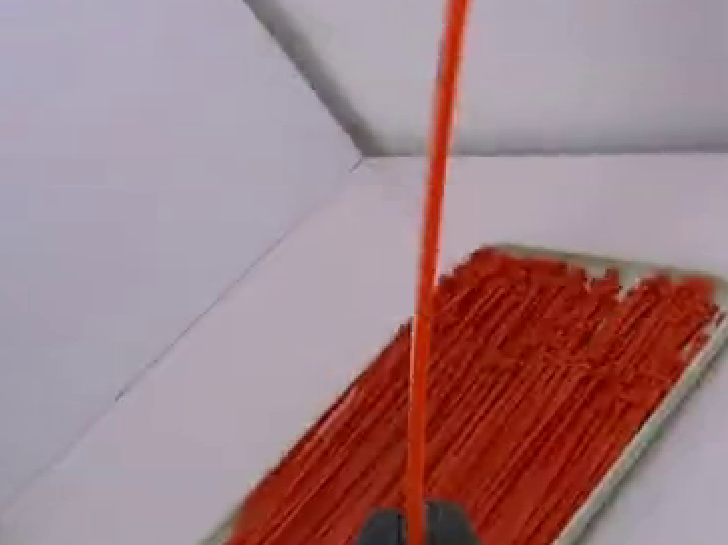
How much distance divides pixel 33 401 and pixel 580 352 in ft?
2.190

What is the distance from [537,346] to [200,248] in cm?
56.1

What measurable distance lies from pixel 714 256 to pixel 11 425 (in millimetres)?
760

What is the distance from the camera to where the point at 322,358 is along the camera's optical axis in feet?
2.298

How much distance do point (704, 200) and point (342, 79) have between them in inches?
22.25

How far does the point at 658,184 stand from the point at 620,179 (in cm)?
4.0

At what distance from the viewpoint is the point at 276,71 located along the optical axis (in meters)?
0.989

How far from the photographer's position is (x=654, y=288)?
47.8cm

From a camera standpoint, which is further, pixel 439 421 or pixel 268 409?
pixel 268 409

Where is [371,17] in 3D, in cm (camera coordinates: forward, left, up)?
(83.5, -0.8, 27.1)

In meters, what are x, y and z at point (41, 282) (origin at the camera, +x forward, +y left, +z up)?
(0.895, 0.355, -0.011)

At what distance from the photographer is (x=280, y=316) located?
82.9 cm

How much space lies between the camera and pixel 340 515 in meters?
0.508

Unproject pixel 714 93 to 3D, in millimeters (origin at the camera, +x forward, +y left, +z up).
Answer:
(552, -254, 130)

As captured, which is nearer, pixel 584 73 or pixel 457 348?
pixel 457 348

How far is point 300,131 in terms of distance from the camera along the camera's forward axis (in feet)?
3.322

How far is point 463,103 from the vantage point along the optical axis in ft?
2.683

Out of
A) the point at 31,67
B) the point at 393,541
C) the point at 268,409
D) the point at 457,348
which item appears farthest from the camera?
the point at 31,67

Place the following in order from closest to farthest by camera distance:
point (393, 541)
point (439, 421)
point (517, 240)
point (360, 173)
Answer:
1. point (393, 541)
2. point (439, 421)
3. point (517, 240)
4. point (360, 173)

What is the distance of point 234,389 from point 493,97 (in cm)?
37.8

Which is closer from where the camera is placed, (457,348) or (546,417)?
(546,417)

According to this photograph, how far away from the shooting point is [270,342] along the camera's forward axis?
789mm

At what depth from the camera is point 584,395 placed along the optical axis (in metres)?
0.442
